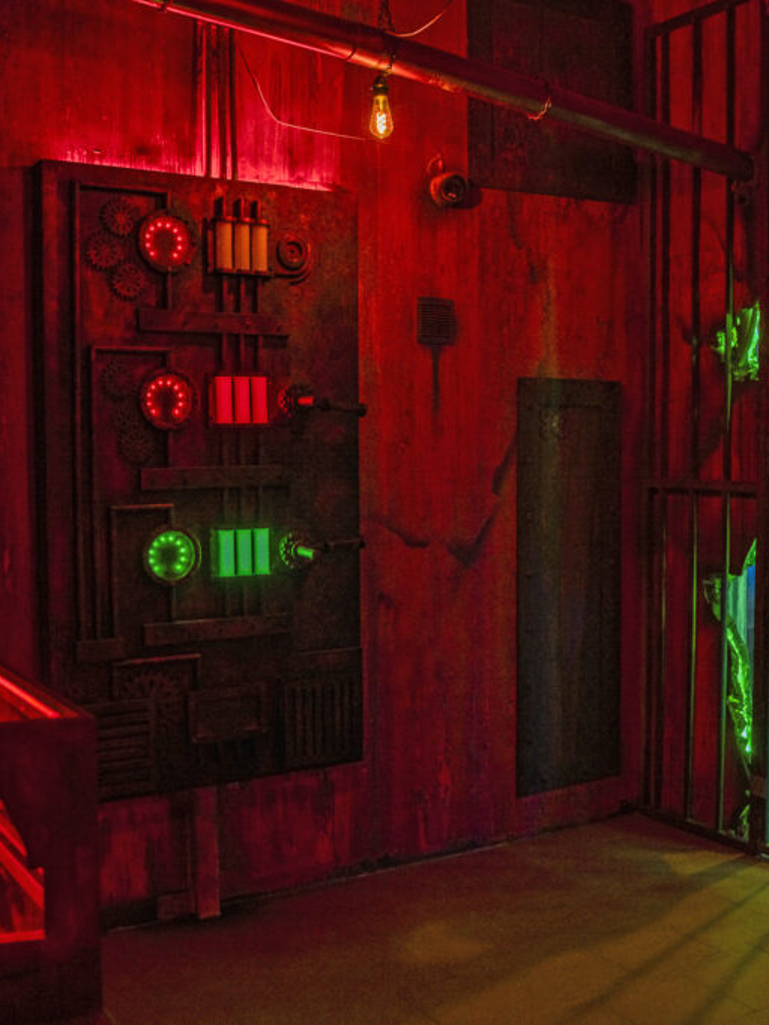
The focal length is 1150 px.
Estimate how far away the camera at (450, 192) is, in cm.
410.8
